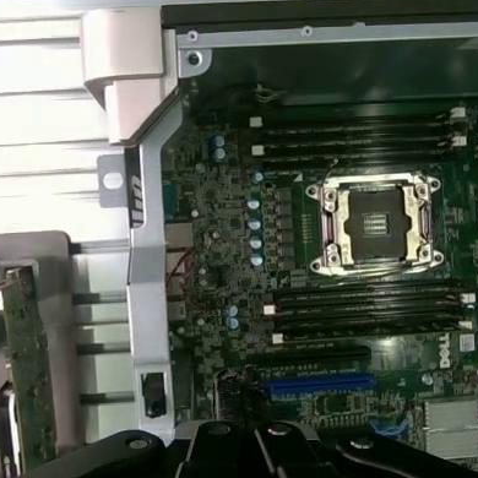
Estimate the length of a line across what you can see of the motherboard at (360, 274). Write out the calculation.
Real size ≈ 23.9 cm
Opposite edges: (359, 106), (361, 424)
Apparent size = sqrt((361 - 359)^2 + (424 - 106)^2) = 318 px
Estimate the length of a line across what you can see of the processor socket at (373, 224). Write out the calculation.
Real size ≈ 8.2 cm
Opposite edges: (322, 227), (431, 221)
Apparent size = sqrt((431 - 322)^2 + (227 - 221)^2) = 109 px
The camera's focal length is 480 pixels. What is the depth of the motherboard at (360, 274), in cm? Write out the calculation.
Distance from the camera = focal length * real size / apparent size = 480 * 23.9 / 318 = 36.1 cm
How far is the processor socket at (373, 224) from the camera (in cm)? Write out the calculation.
Distance from the camera = focal length * real size / apparent size = 480 * 8.2 / 109 = 36.1 cm
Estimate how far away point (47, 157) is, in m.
0.371
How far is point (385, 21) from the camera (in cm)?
21.1
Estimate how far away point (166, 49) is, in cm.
20.7
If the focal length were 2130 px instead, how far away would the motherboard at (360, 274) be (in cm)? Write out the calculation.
Distance from the camera = focal length * real size / apparent size = 2130 * 23.9 / 318 = 160.1 cm
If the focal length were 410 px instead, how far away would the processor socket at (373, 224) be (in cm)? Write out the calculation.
Distance from the camera = focal length * real size / apparent size = 410 * 8.2 / 109 = 30.8 cm
